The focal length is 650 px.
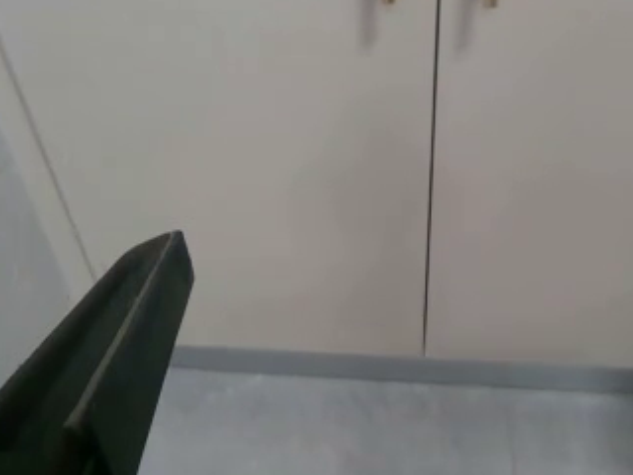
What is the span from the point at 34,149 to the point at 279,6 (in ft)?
1.021

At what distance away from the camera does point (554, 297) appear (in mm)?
749

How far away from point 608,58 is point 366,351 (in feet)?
1.541

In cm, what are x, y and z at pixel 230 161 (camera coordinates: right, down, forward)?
(-8.6, -7.8, 68.8)

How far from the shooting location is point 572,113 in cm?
59.4

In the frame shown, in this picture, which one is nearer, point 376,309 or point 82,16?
point 82,16

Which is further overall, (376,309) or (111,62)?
(376,309)

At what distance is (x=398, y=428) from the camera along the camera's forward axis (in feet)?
2.953

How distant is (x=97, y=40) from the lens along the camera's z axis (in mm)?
623

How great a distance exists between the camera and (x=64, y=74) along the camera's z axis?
25.60 inches

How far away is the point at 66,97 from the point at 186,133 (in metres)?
0.119

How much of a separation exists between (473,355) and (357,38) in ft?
1.483

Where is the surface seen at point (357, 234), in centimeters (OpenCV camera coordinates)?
(4.8, -0.3, 72.8)

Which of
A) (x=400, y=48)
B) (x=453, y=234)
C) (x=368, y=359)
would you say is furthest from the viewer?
(x=368, y=359)

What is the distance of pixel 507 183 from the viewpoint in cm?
65.6

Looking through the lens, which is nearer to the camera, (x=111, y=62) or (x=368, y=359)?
(x=111, y=62)

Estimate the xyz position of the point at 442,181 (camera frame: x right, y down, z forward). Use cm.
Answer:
(13.2, -5.8, 66.7)

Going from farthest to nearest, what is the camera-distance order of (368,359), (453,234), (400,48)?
(368,359)
(453,234)
(400,48)

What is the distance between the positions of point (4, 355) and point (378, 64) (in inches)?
19.41

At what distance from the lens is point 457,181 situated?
0.664 metres

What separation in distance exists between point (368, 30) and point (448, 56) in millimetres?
74

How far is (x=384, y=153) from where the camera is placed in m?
0.656

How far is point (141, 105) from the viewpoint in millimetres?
660
